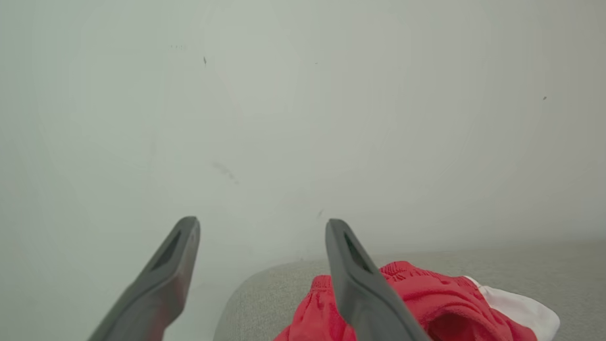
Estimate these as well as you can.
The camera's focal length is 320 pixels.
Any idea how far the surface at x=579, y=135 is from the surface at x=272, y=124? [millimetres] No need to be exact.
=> The distance from the surface at x=579, y=135 to the surface at x=272, y=124 is 540 mm.
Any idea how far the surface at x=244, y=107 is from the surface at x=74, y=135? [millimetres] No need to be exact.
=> The distance from the surface at x=244, y=107 to the surface at x=74, y=135 is 255 mm.
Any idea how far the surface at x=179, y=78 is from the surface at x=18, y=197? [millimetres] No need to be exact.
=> The distance from the surface at x=179, y=78 to the surface at x=18, y=197 is 315 mm.
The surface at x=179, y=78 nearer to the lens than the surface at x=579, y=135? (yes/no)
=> yes
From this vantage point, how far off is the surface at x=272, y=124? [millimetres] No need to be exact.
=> The surface at x=272, y=124 has a depth from the camera of 500 mm.
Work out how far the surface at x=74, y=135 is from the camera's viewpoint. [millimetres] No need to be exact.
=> The camera is separated from the surface at x=74, y=135 by 440 mm.
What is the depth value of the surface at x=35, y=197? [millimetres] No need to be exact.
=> The distance from the camera to the surface at x=35, y=197 is 446 mm.
